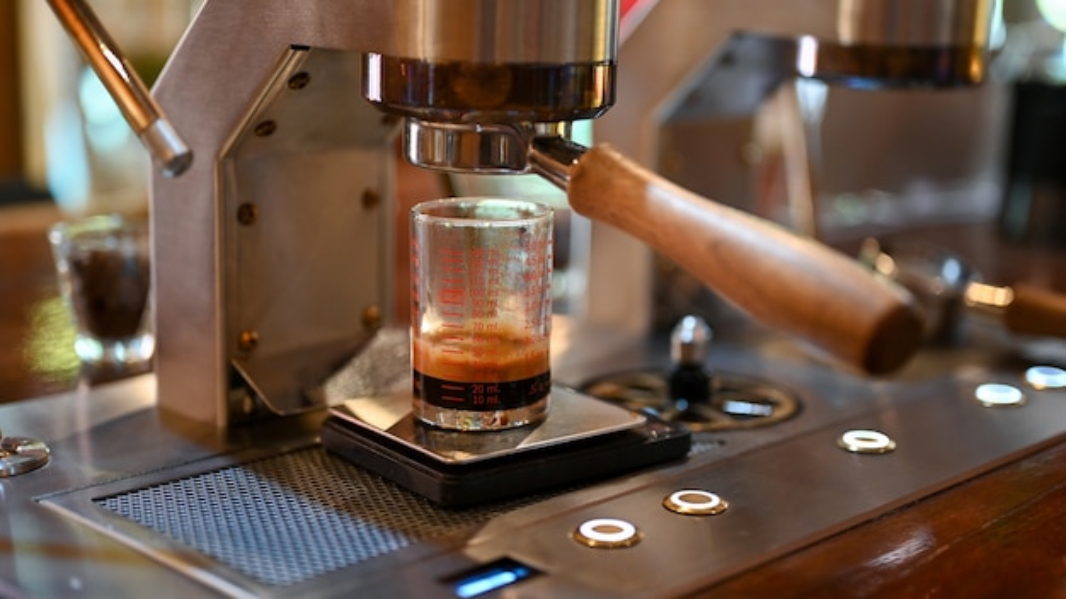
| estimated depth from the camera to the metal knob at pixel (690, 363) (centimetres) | 101.6 |
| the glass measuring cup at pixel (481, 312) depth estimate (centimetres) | 87.6 |
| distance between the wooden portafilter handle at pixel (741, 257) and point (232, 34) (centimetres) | 25.0 |
